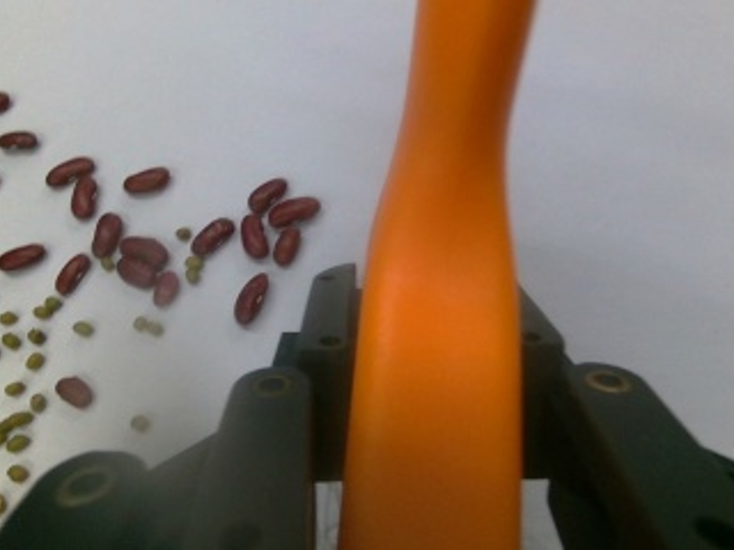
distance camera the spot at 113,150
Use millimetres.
182 mm.

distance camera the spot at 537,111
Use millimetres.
178 mm.

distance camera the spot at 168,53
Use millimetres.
198 mm.

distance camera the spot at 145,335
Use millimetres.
154 mm.

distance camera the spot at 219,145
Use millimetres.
180 mm.

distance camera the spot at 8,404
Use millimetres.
148 mm.

